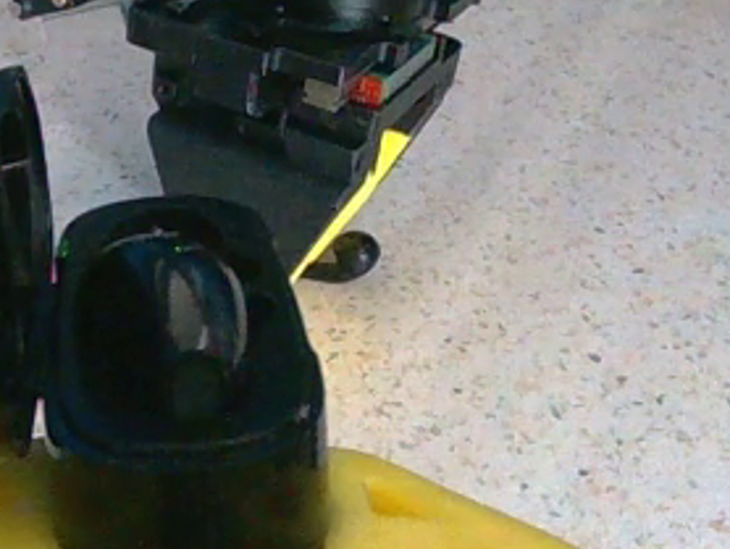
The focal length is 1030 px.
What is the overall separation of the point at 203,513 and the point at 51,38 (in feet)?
1.390

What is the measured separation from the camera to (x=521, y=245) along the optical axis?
375 mm

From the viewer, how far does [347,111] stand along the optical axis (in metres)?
0.255

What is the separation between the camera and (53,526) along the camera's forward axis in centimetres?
7.2

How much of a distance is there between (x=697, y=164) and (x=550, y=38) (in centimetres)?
10.8

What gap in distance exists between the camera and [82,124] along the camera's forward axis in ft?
1.311

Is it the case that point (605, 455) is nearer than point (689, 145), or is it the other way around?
point (605, 455)

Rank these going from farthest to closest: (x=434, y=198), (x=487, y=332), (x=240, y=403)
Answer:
(x=434, y=198), (x=487, y=332), (x=240, y=403)

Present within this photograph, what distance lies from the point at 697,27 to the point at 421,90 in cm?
29.4

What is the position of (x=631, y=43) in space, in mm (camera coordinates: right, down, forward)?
(126, -112, 508)

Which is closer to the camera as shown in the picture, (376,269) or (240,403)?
(240,403)

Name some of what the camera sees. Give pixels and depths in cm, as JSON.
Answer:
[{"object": "black case", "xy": [182, 376], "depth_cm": 7.0}]

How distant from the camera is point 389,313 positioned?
1.109 feet

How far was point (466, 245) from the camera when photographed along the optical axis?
1.217 ft

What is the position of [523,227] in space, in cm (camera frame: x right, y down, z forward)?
(5.5, -1.8, 38.3)

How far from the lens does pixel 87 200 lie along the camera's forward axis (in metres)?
0.361

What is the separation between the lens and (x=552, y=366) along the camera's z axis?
33.1 cm

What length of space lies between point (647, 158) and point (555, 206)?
2.26 inches
